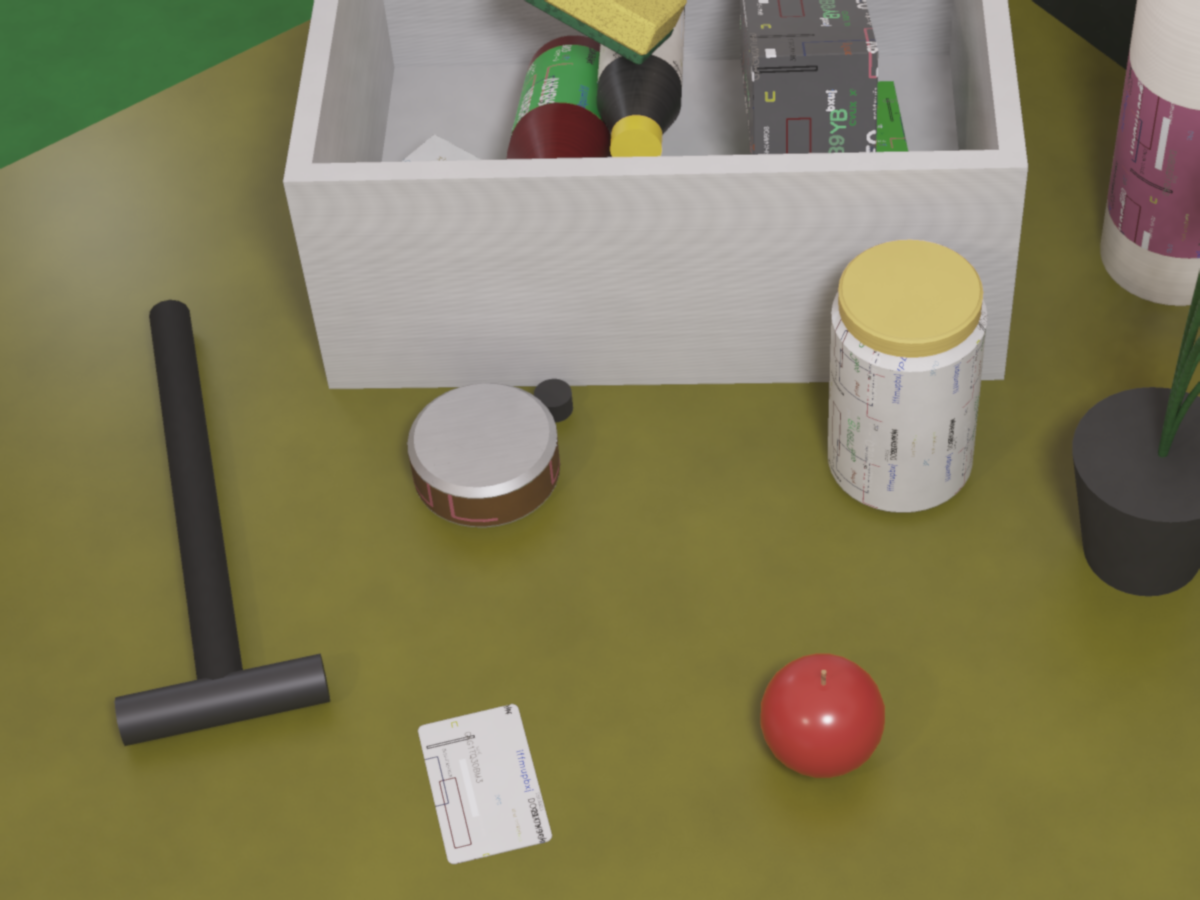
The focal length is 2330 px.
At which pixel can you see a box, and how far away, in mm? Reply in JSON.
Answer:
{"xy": [809, 76], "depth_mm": 1316}

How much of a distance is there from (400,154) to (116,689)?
0.43 m

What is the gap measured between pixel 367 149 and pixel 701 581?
37.2 cm

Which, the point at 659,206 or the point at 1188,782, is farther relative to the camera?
the point at 659,206

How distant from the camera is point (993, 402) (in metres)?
1.36

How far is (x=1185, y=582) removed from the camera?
4.140 feet

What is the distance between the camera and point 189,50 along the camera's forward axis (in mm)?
2848

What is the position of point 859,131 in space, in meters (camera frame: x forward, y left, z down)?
(1.333, -0.148, -0.182)

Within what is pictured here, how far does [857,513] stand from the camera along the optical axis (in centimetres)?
131.1

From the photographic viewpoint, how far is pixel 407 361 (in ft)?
4.51

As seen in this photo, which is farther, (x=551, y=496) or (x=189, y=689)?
(x=551, y=496)

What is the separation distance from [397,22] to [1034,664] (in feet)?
2.03

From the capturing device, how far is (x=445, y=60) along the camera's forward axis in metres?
1.57

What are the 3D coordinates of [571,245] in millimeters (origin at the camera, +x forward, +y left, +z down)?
(1295, 16, -114)

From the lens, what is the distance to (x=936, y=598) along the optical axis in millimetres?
1271

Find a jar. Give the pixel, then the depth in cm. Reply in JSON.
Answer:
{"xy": [905, 375], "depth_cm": 121.5}

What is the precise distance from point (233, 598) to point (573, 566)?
0.19 metres

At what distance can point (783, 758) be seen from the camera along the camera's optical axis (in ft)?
3.87

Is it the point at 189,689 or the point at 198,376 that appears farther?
the point at 198,376
